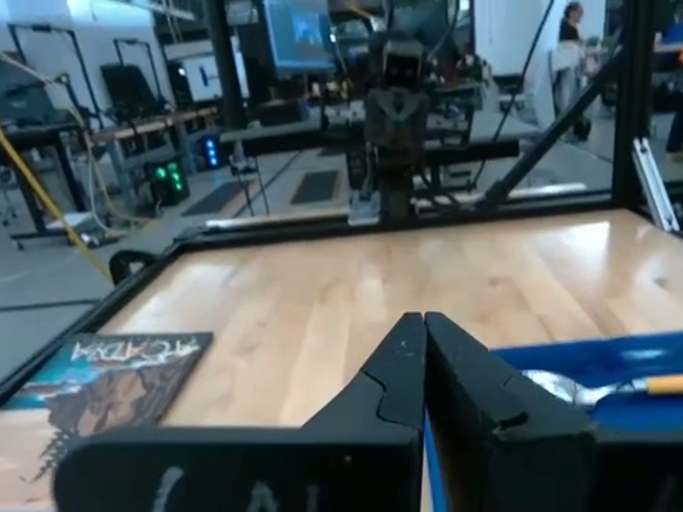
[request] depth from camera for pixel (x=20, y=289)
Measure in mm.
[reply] 3337 millimetres
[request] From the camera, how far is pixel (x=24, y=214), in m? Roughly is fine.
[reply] 4.88 metres
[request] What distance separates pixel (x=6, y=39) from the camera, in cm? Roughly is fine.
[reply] 447 centimetres
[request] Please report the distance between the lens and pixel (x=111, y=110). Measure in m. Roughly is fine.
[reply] 4.85 metres
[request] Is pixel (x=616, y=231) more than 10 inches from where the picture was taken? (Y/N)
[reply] Y
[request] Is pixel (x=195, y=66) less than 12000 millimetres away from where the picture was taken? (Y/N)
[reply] Y
